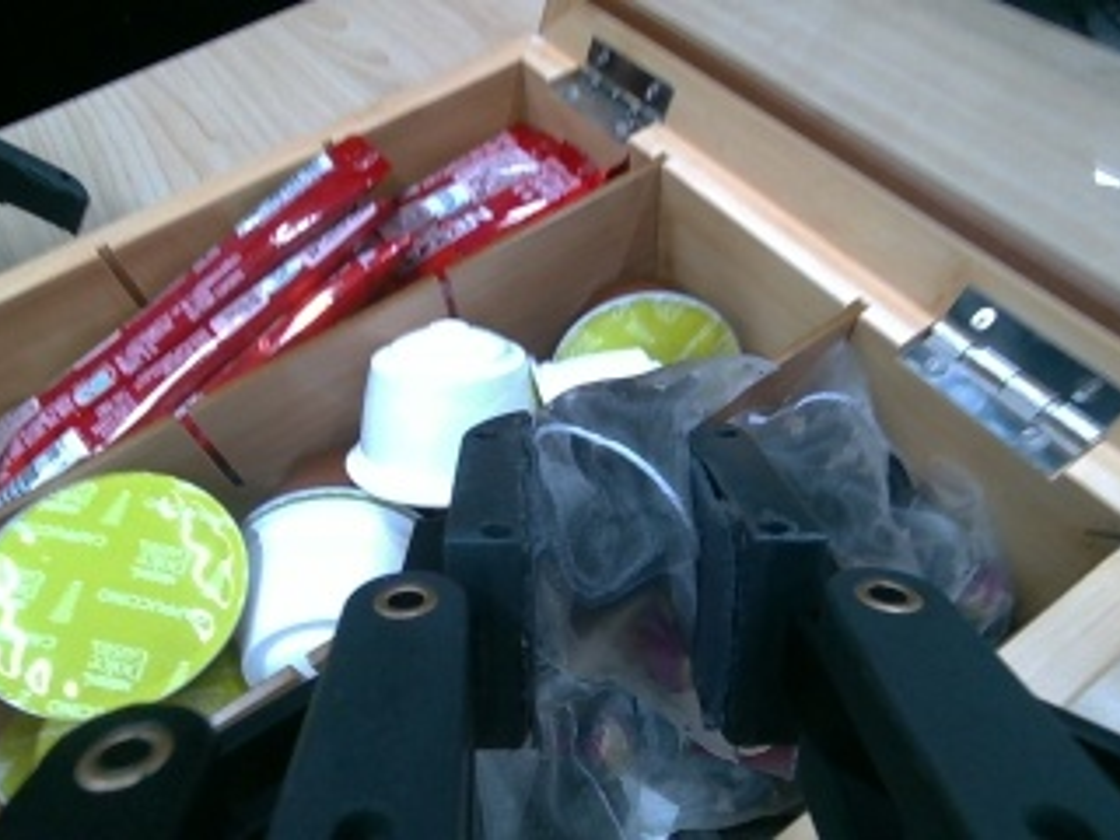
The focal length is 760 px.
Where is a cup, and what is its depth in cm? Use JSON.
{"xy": [449, 376], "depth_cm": 16.8}
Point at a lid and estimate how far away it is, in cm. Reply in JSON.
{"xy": [1093, 166], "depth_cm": 29.3}
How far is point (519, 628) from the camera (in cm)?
7.6
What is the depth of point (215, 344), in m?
0.199
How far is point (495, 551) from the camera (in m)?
0.074
